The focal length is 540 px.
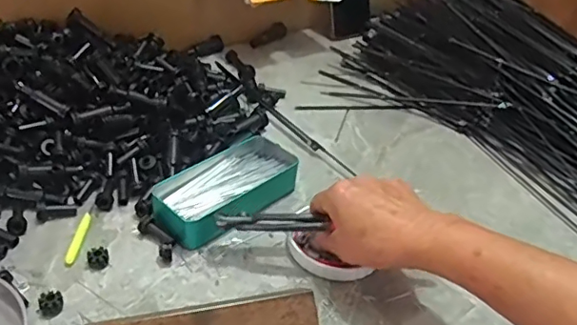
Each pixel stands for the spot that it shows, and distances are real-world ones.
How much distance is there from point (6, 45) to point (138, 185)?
25.0cm

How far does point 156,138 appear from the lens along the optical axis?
57.6 cm

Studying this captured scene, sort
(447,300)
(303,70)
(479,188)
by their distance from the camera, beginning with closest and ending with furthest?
(447,300)
(479,188)
(303,70)

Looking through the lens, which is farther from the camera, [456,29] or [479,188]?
[456,29]

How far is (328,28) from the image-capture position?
3.040 ft

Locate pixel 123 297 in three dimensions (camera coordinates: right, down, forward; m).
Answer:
(-0.141, 0.116, 0.442)

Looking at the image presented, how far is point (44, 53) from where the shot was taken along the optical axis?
24.18 inches

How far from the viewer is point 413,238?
402 mm

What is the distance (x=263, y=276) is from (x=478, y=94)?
0.41m

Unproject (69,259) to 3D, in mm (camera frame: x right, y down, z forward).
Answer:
(-198, 87, 462)

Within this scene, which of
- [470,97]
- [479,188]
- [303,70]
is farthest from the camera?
[303,70]

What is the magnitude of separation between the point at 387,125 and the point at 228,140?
8.50 inches

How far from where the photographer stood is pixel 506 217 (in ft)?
1.95

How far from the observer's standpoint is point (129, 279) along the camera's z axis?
45.8 cm

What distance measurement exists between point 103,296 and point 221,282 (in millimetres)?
103

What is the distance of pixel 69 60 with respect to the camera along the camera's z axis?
62.1cm

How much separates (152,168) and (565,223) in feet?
1.42

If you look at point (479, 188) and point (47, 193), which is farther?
point (479, 188)

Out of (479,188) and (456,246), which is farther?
(479,188)

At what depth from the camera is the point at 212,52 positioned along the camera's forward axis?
84.8 cm

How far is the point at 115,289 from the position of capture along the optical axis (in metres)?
0.45

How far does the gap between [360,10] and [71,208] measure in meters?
0.61

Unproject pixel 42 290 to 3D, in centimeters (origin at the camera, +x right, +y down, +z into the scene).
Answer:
(-21.0, 10.9, 43.3)
